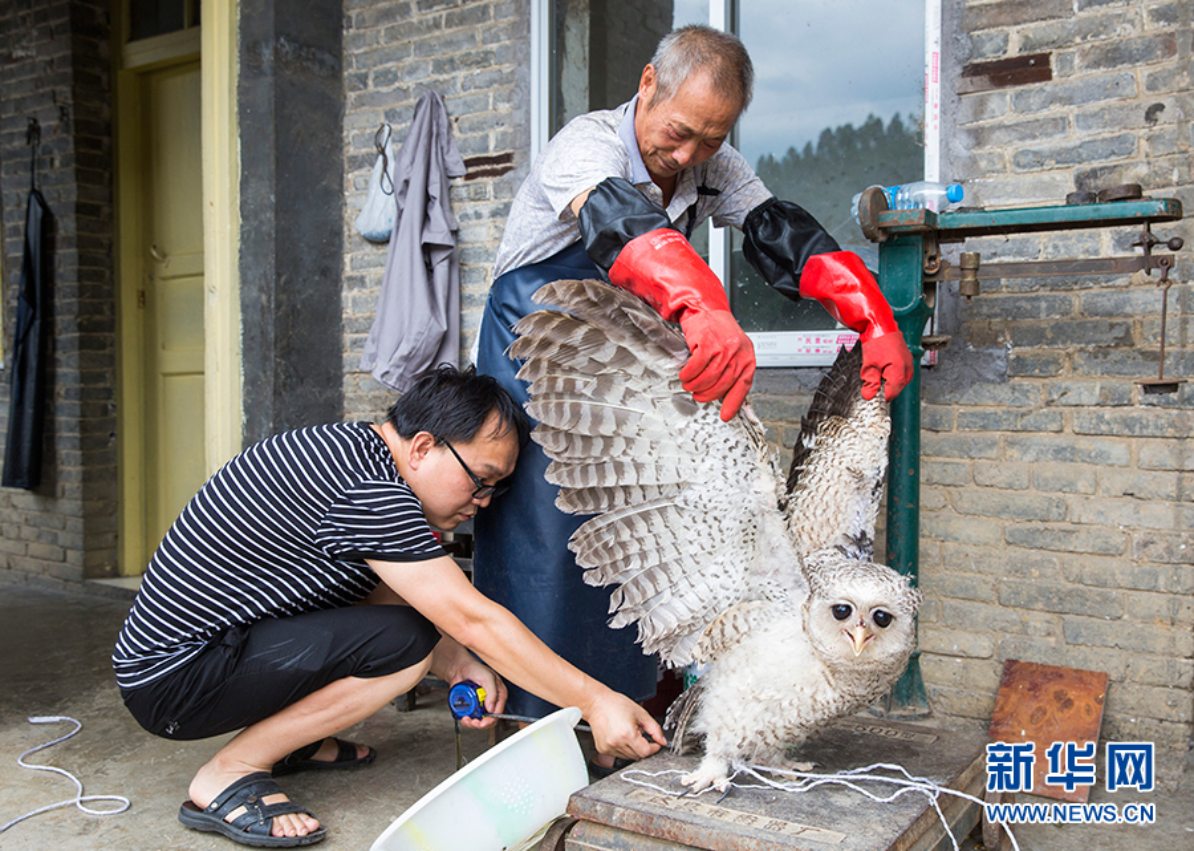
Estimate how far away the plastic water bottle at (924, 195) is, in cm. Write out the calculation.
Edge pixels: (885, 192), (963, 198)
Physical span ≈ 23.8 cm
Span in pixels = √((963 - 885)² + (198 - 192)²) = 78 px
Focal length ≈ 950 px
Depth = focal length × physical span / span in pixels = 950 × 23.8 / 78 = 289.9 cm
